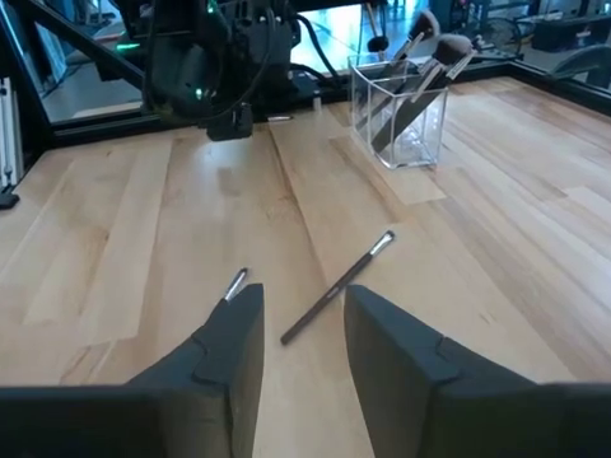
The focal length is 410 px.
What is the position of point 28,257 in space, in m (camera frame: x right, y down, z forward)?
(-0.256, 0.027, 0.359)

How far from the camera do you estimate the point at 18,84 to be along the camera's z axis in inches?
20.64

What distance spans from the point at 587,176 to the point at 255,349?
43.2cm

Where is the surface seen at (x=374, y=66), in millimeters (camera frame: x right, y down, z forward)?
(82, -194, 505)

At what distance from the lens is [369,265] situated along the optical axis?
32.2 cm

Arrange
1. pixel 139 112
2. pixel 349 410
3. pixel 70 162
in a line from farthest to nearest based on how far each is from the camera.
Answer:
pixel 139 112 > pixel 70 162 > pixel 349 410

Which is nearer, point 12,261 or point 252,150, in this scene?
point 12,261

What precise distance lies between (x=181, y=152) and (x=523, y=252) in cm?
40.4

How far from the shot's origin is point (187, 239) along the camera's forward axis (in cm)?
36.5

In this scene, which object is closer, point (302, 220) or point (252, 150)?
point (302, 220)

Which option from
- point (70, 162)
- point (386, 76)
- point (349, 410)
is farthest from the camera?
point (70, 162)

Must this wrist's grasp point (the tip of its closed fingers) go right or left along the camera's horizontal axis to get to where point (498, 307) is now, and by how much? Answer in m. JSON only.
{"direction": "right", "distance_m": 0.124}

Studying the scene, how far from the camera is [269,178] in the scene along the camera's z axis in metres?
0.451

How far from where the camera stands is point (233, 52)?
438mm

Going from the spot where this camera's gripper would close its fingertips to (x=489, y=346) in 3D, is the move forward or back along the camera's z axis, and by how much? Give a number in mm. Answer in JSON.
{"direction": "forward", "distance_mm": 145}

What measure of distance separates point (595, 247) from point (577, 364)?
119 millimetres

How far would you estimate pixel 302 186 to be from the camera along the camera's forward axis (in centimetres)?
43.2

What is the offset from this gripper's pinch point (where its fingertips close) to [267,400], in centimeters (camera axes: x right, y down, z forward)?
(-2.2, 7.7, 12.2)

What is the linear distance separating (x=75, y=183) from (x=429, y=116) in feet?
1.352

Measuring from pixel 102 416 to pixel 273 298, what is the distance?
268 millimetres

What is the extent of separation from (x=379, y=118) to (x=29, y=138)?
1.584 ft

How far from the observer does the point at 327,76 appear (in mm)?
659

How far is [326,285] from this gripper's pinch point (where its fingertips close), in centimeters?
19.8

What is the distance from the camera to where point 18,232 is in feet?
1.308

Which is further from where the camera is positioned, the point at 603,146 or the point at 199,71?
the point at 603,146

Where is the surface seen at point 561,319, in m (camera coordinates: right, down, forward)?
(0.157, 0.056, 0.268)

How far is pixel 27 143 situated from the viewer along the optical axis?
0.552m
